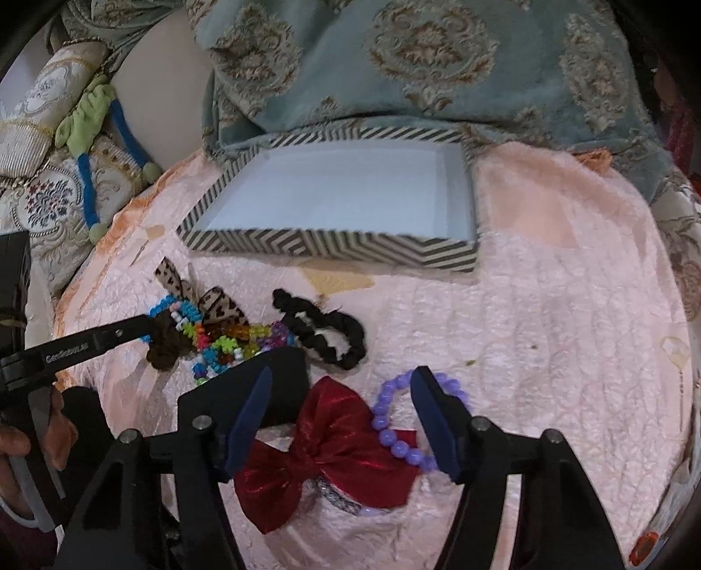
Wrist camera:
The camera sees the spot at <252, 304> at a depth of 22.9 centimeters.
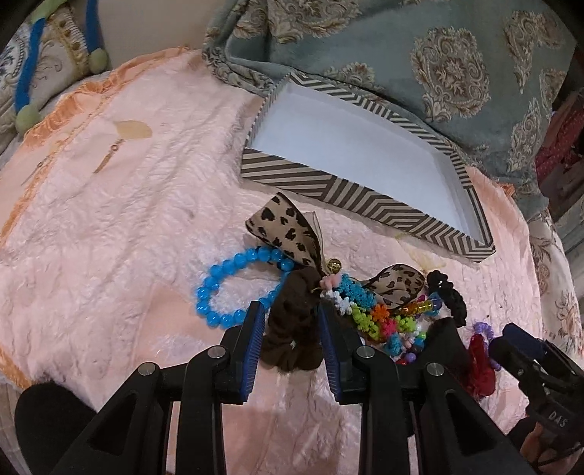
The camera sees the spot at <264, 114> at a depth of 24.4 centimeters.
